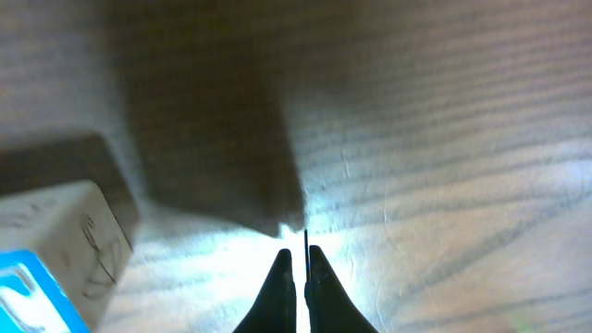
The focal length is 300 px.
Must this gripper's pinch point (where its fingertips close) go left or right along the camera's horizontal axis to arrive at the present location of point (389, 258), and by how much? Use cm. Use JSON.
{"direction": "right", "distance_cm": 3.9}

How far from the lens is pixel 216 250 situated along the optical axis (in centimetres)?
10.4

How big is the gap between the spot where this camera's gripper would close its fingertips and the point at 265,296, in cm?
3.0

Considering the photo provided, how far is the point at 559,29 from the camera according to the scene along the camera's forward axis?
92 mm

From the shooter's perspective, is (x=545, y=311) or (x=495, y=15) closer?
(x=495, y=15)

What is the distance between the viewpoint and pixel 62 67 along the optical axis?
2.94 inches

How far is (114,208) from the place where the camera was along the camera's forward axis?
92 mm

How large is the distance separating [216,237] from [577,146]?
137mm

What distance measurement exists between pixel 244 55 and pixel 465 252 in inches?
4.61

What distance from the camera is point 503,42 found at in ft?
0.299

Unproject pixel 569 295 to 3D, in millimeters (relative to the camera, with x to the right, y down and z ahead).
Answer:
(139, 66, 150)

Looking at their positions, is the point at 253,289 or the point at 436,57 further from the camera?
the point at 253,289

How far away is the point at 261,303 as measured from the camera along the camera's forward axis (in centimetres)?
6.3

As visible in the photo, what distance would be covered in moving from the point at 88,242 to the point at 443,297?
140mm

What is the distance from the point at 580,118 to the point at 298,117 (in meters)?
0.103

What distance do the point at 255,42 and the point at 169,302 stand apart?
0.314 ft

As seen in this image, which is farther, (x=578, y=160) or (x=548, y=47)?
(x=578, y=160)

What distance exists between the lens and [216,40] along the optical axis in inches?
3.07

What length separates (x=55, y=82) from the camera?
76mm

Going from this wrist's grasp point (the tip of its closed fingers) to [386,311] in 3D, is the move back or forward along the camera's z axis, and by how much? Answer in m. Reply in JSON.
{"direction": "forward", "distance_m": 0.038}

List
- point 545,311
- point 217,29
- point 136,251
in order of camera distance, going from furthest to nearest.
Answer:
point 545,311 > point 136,251 > point 217,29

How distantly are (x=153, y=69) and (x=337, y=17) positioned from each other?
5.1 centimetres

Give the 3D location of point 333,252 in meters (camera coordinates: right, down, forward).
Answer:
(0.015, 0.033, 0.113)

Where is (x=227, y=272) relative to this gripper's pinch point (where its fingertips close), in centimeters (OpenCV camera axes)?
(-2.4, 0.4, 1.4)

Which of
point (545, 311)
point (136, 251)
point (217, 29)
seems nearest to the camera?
point (217, 29)

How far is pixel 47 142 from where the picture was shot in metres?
0.081

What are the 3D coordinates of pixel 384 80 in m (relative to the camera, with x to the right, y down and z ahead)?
(0.027, -0.025, 0.090)
